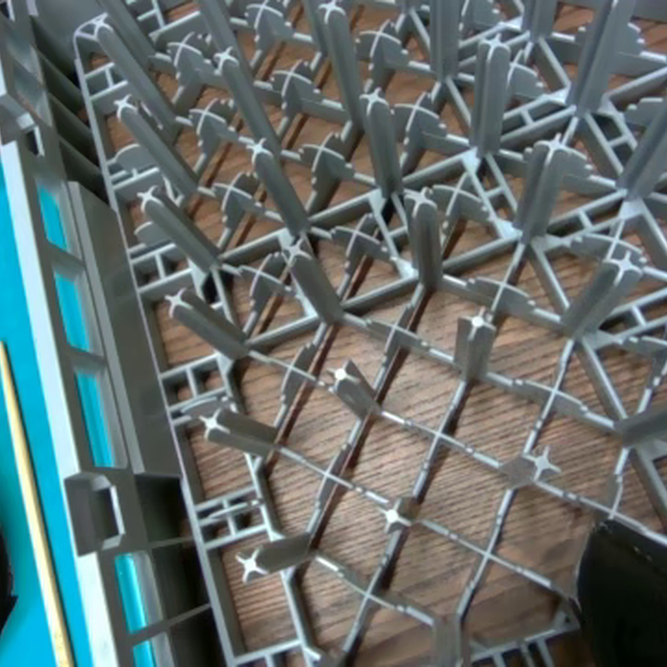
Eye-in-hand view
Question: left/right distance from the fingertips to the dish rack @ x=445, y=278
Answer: 74 mm to the right

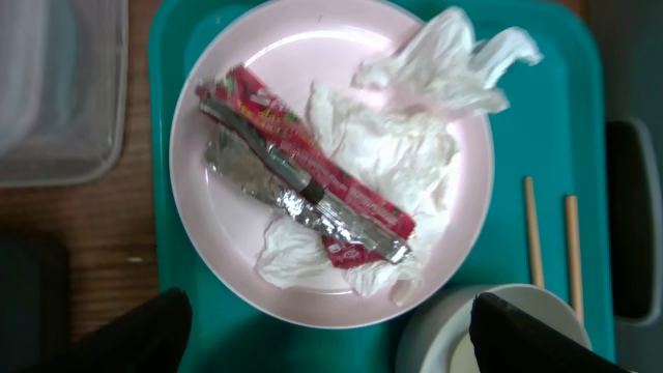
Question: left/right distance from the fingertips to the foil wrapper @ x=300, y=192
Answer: 13 mm to the left

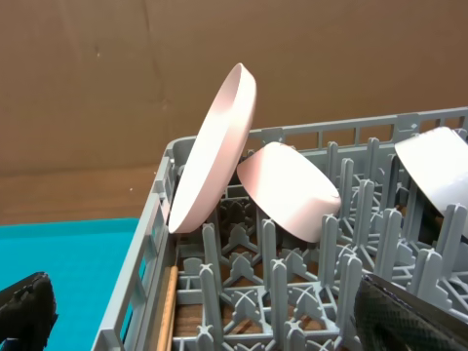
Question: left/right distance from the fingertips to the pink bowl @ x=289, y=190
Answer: 80 mm to the right

